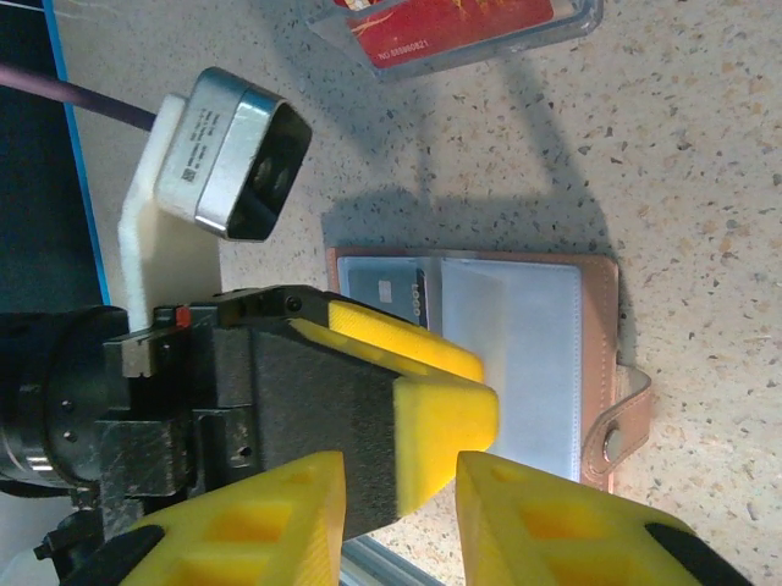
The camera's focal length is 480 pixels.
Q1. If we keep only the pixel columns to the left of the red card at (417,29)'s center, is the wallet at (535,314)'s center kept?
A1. no

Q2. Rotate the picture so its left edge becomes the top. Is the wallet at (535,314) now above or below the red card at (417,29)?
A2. below

